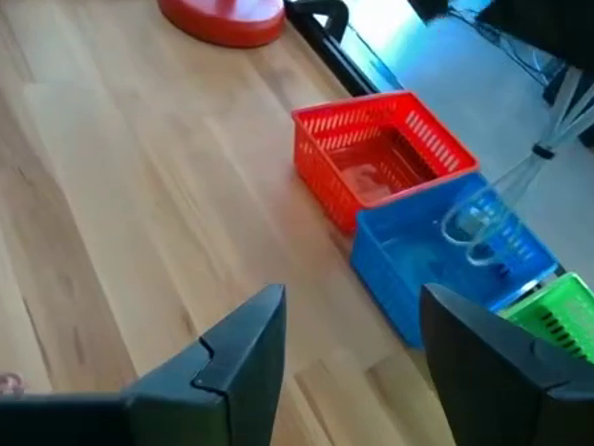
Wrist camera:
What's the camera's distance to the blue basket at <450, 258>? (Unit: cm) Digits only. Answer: 39.3
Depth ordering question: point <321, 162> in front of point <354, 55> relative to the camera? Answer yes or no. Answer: yes
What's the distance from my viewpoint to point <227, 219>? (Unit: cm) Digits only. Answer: 35.7
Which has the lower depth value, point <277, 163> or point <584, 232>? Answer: point <277, 163>
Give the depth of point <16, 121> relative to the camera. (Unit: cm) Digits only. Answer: 35.5
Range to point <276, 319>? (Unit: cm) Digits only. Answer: 8.6
